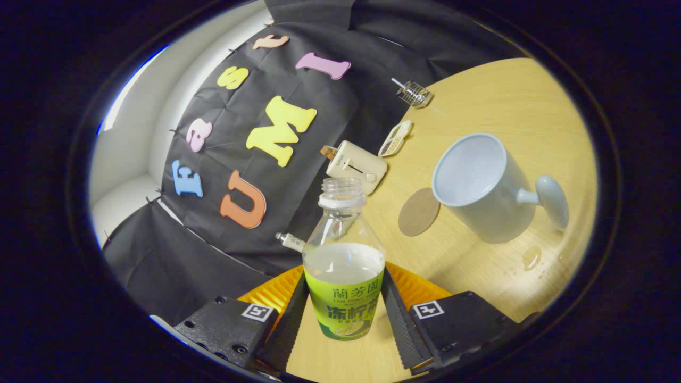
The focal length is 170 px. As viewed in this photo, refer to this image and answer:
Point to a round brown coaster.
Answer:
(418, 211)

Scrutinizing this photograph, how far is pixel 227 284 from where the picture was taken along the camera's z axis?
62.9 centimetres

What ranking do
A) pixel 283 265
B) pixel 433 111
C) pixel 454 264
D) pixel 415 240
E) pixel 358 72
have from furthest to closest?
pixel 283 265, pixel 358 72, pixel 433 111, pixel 415 240, pixel 454 264

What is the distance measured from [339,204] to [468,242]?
6.54 inches

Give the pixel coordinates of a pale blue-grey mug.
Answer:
[481,186]

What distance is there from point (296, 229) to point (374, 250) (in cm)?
81.7

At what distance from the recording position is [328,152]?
0.53 metres

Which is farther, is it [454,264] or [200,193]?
[200,193]

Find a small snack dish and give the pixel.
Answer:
(396, 138)

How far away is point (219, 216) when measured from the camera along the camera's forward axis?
2.735ft

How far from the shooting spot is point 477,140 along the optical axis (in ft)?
0.32

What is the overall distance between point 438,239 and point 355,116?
0.70m

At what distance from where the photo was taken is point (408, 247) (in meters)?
0.24

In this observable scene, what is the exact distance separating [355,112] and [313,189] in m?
0.46

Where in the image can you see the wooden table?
[495,101]

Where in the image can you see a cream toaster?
(357, 166)

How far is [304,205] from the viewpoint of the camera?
824 millimetres

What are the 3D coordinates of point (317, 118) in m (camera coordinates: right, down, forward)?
(-0.130, -0.402, 0.715)

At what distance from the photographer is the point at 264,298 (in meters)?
0.08

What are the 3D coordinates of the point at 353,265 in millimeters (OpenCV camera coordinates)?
(5, 50, 98)

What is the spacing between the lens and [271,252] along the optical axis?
86.5 centimetres

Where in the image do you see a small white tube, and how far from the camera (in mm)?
(290, 241), 582 mm

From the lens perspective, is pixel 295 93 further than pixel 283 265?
No
